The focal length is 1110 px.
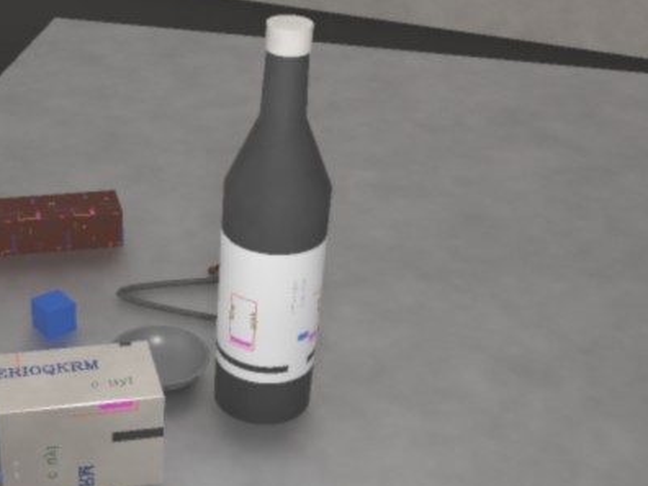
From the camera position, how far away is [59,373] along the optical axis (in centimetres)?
74.6

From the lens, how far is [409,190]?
1.214 metres

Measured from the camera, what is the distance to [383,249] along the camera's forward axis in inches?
43.22

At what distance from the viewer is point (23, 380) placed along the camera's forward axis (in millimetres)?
736

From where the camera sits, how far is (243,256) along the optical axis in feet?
2.552

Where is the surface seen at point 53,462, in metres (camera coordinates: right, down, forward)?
(-0.183, 0.149, 0.736)

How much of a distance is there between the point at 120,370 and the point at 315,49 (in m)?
0.898

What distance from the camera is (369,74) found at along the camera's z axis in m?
1.504

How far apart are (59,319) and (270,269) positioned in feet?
0.765

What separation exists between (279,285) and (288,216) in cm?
5.5

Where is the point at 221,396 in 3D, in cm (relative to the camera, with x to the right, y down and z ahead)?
(-7.8, 11.8, 85.0)

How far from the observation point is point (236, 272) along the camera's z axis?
2.584 ft

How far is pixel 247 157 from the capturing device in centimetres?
75.9

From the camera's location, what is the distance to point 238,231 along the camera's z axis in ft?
2.533

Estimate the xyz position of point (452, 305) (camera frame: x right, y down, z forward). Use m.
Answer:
(0.115, 0.056, 1.020)
